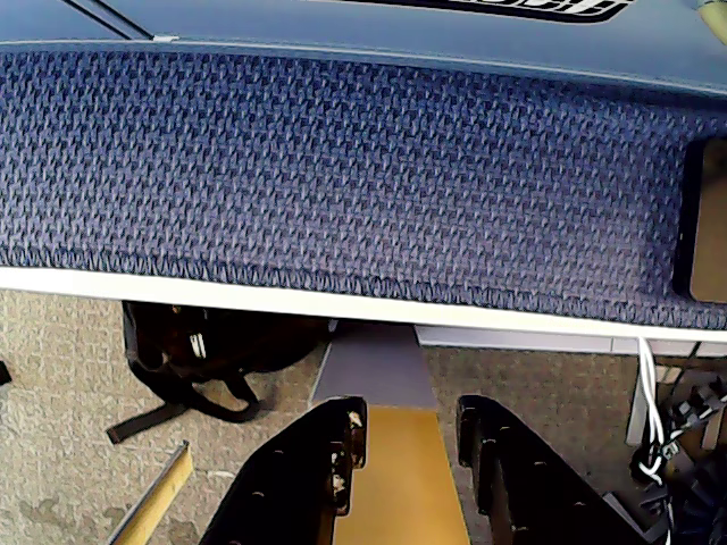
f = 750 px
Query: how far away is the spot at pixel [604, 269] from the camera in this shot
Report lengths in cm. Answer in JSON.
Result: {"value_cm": 28.5}
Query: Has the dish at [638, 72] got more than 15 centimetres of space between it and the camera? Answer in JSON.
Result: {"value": null}
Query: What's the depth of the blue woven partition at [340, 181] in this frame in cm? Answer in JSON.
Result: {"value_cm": 27.9}
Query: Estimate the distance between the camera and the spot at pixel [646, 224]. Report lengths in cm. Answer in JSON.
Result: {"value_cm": 28.2}
